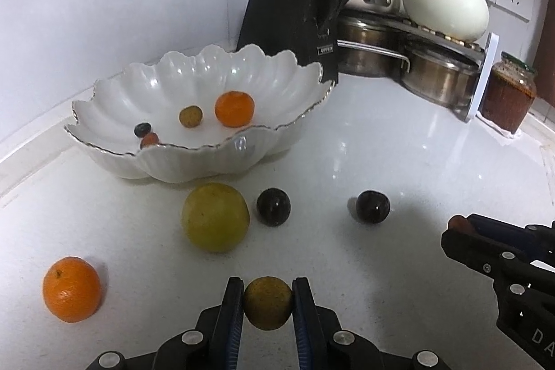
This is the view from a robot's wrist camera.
To slide the orange fruit @ (71, 284) away from the centre of the photo, which side of it should you push on, left or right? Right.
Would the yellow-green fruit @ (214, 216) have to shift right in the image to move horizontally toward the orange fruit @ (71, 284)? No.
